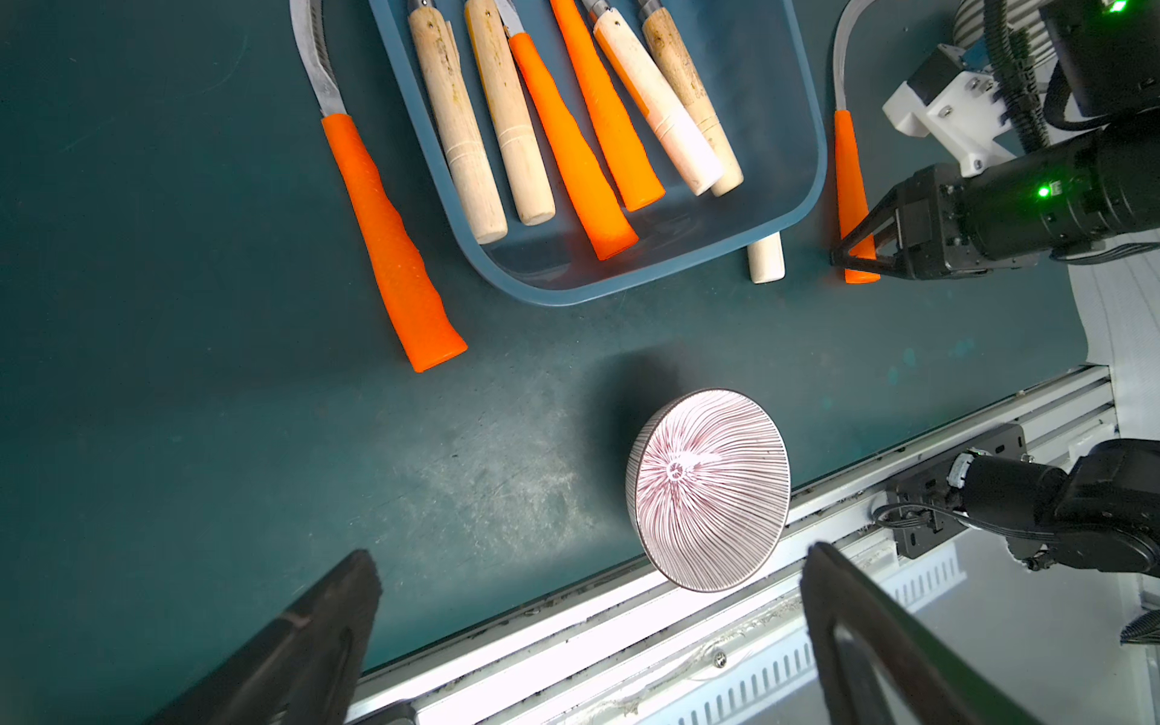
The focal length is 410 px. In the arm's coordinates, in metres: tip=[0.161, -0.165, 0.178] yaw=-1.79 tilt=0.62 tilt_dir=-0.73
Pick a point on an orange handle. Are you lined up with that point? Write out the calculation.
Orange handle: pixel (432, 343)
Where the gripper would land if lowered vertically: (486, 457)
Offset right in the image ≈ -0.033 m
Offset up in the image ≈ 0.065 m
Image right, in the arm's axes = (cos(yaw), sin(yaw)) = (cos(-1.79), sin(-1.79)) = (-0.217, -0.976)
Image up, in the arm's axes = (-sin(yaw), cos(yaw)) = (0.976, -0.217)
Move = offset right * image right + offset up * image up = -0.033 * (-0.217, -0.976) + 0.065 * (0.976, -0.217) = (0.071, 0.018) m
Target = tip + move = (0.161, -0.165) + (0.071, 0.018) = (0.232, -0.147) m
Length of the move = sqrt(0.071^2 + 0.018^2) = 0.073 m
Lined up (within 0.02 m)? 0.073 >= 0.02, so no
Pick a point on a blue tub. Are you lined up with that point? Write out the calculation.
Blue tub: pixel (743, 38)
Where the gripper would land if lowered vertically: (486, 457)
Offset right in the image ≈ 0.162 m
Offset up in the image ≈ 0.261 m
Image right, in the arm's axes = (cos(yaw), sin(yaw)) = (cos(-1.79), sin(-1.79)) = (-0.217, -0.976)
Image up, in the arm's axes = (-sin(yaw), cos(yaw)) = (0.976, -0.217)
Move = offset right * image right + offset up * image up = 0.162 * (-0.217, -0.976) + 0.261 * (0.976, -0.217) = (0.220, -0.215) m
Target = tip + move = (0.161, -0.165) + (0.220, -0.215) = (0.381, -0.380) m
Length of the move = sqrt(0.220^2 + (-0.215)^2) = 0.308 m
Lined up (within 0.02 m)? 0.308 >= 0.02, so no
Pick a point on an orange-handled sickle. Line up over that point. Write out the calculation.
Orange-handled sickle: pixel (622, 147)
Where the gripper would land if lowered vertically: (486, 457)
Offset right in the image ≈ 0.085 m
Offset up in the image ≈ 0.191 m
Image right, in the arm's axes = (cos(yaw), sin(yaw)) = (cos(-1.79), sin(-1.79)) = (-0.217, -0.976)
Image up, in the arm's axes = (-sin(yaw), cos(yaw)) = (0.976, -0.217)
Move = offset right * image right + offset up * image up = 0.085 * (-0.217, -0.976) + 0.191 * (0.976, -0.217) = (0.168, -0.124) m
Target = tip + move = (0.161, -0.165) + (0.168, -0.124) = (0.329, -0.289) m
Length of the move = sqrt(0.168^2 + (-0.124)^2) = 0.209 m
Lined up to begin with (within 0.02 m)? 0.209 >= 0.02, so no
